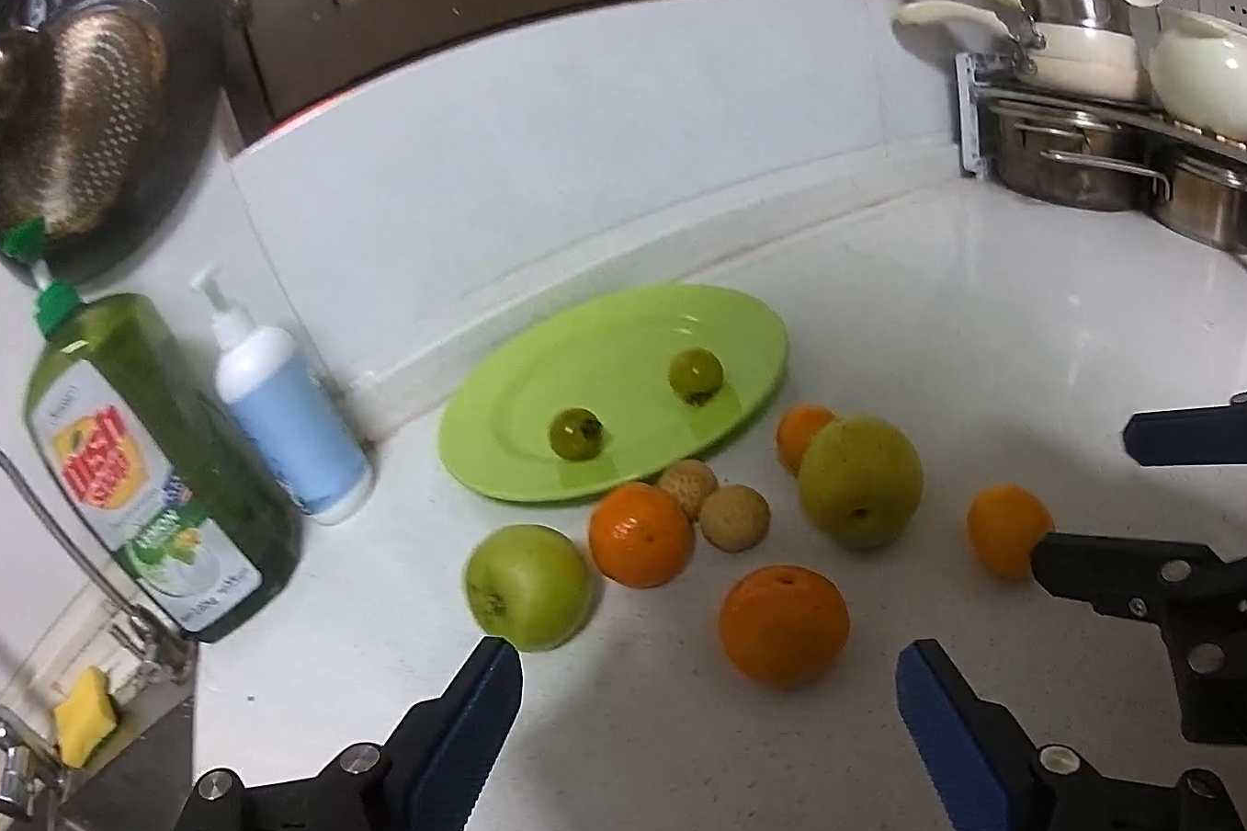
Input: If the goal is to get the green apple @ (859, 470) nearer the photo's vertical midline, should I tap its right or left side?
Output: right
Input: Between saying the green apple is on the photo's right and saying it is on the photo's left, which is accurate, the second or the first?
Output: the first
